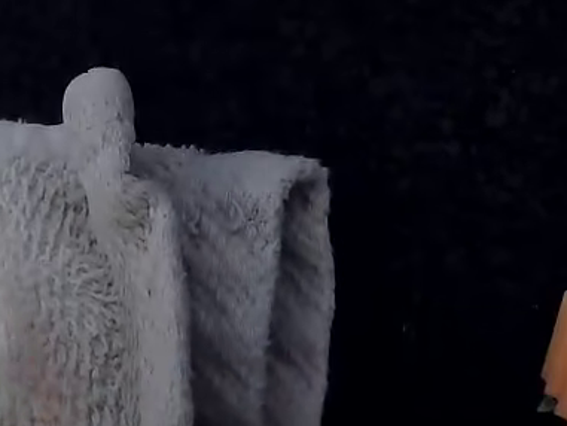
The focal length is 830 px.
Question: For the surface at (220, 169) and the surface at (215, 39), which is farther from the camera?
Answer: surface at (215, 39)

Question: For the surface at (346, 48) and the surface at (14, 346), which is farther from the camera?
Answer: surface at (346, 48)

Question: For the surface at (139, 127) and the surface at (232, 326), which is farther from the camera?
Answer: surface at (139, 127)

